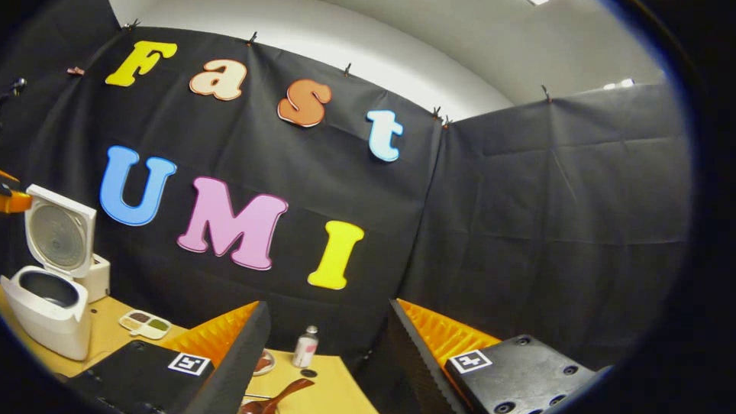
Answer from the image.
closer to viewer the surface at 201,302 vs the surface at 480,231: the surface at 201,302
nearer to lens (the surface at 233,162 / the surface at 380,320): the surface at 233,162
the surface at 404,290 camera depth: 99.5 cm
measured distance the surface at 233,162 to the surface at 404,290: 90.7 cm
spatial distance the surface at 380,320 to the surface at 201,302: 74.5 cm
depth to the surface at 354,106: 105.1 cm
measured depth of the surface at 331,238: 91.6 cm
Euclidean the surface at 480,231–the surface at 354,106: 82.6 cm
